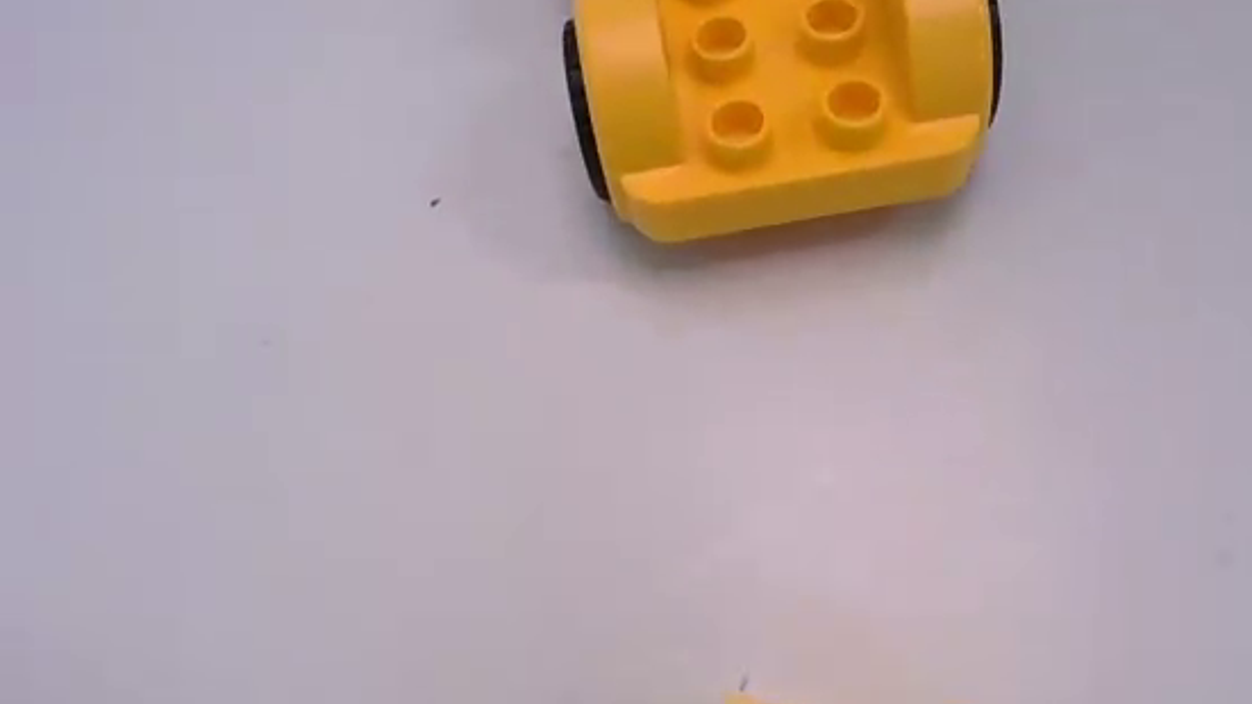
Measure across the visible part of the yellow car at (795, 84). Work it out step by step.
True span: about 5.9 cm
Edge pixels: (566, 84), (1000, 84)
Span in the image = 1000 - 566 = 434 px
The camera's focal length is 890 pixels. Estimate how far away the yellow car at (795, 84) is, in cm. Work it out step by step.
Depth = focal length * true span / span in the image = 890 * 5.9 / 434 = 12.1 cm
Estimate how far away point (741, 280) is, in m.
0.138
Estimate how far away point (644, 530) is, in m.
0.125
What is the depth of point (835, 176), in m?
0.120
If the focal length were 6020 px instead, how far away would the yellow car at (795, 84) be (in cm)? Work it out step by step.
Depth = focal length * true span / span in the image = 6020 * 5.9 / 434 = 81.8 cm
